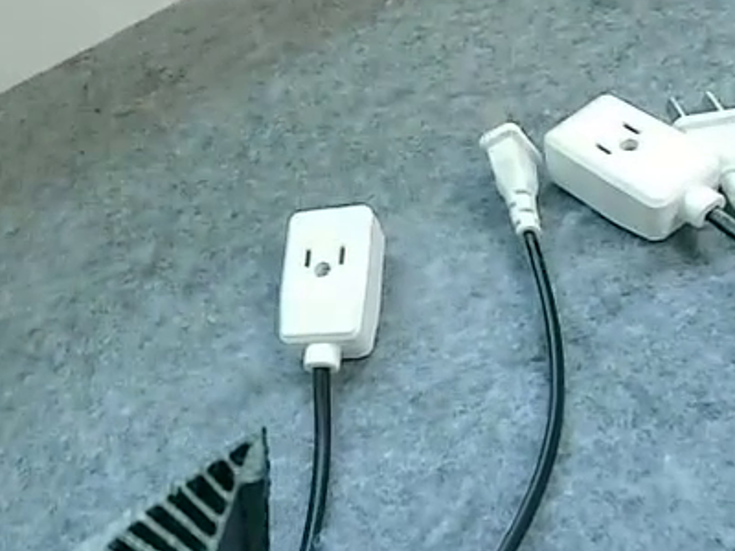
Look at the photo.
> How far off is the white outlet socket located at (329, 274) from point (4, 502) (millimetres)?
Around 132 mm
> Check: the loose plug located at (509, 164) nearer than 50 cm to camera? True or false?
True
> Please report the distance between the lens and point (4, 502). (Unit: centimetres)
Around 26.4 cm
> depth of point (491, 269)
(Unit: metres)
Around 0.276 m
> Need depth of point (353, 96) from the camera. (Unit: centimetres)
Around 34.8 cm
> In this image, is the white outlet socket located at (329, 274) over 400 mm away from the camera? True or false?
False
